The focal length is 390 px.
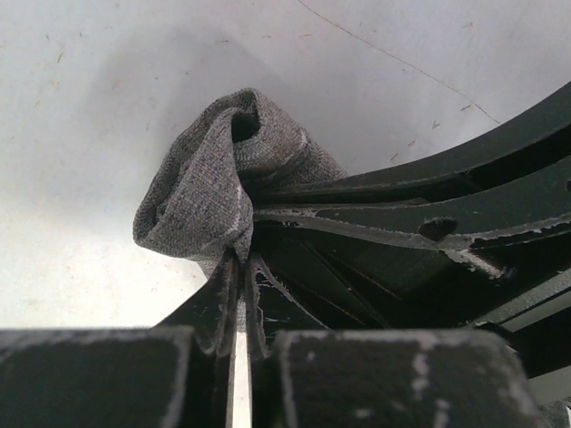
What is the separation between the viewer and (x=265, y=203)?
145 millimetres

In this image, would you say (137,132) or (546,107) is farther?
(137,132)

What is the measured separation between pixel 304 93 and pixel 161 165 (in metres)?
0.068

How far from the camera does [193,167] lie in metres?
0.126

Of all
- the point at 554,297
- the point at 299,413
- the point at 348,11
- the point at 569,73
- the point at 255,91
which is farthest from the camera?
the point at 569,73

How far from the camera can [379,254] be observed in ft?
0.429

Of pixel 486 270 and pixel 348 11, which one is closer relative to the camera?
pixel 486 270

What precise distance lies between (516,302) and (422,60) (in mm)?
125

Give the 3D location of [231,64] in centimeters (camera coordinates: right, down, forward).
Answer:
(-2.1, -5.9, 15.3)

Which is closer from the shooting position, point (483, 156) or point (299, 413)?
point (299, 413)

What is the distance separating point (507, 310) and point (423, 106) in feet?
0.386

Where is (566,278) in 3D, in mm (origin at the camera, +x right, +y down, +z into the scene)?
(63, 15, 94)

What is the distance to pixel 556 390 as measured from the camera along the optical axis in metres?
0.105

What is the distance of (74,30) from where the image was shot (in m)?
0.128

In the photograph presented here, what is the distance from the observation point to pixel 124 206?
152mm

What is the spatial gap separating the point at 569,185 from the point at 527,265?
0.070 feet

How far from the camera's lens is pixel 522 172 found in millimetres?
117

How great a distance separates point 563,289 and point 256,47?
0.127 m

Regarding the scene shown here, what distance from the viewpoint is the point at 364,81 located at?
178mm

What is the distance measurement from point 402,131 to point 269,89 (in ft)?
0.235

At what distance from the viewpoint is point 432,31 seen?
0.604ft

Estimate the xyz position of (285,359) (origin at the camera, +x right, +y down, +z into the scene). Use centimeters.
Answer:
(0.0, 1.3, 3.5)

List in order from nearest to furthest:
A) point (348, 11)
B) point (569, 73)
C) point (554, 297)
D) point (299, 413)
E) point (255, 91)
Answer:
point (299, 413)
point (554, 297)
point (255, 91)
point (348, 11)
point (569, 73)
